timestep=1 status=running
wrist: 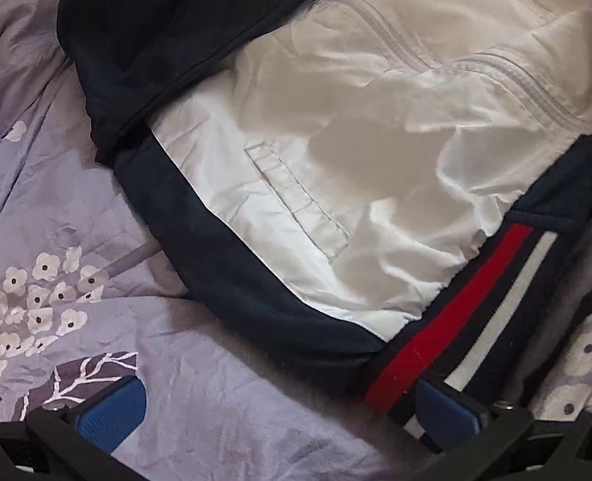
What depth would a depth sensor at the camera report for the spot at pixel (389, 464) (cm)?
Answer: 14.4 cm.
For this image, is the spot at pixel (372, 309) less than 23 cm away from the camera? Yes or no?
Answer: yes
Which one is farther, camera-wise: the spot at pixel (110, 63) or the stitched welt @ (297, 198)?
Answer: Farther: the spot at pixel (110, 63)
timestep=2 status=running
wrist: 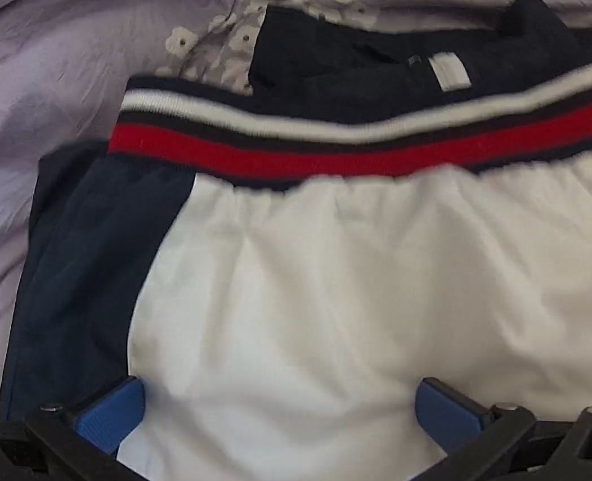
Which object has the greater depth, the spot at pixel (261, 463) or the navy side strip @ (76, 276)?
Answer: The farther one is the navy side strip @ (76, 276).
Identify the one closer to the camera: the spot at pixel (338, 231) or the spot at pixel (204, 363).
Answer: That would be the spot at pixel (204, 363).
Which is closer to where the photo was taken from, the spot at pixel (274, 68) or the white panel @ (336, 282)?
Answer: The white panel @ (336, 282) is nearer the lens.
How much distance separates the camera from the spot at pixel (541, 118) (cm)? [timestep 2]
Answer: It's roughly 16.1 cm from the lens.
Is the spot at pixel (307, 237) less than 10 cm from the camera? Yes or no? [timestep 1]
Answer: no
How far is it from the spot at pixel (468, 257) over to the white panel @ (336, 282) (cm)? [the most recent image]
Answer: roughly 4.7 cm
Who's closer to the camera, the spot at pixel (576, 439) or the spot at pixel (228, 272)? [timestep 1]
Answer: the spot at pixel (576, 439)
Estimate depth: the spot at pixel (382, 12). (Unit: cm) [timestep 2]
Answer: Around 24.9 cm.
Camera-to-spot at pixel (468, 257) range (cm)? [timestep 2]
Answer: Its depth is about 13.5 cm.
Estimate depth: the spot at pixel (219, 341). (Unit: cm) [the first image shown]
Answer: Approximately 20.9 cm.
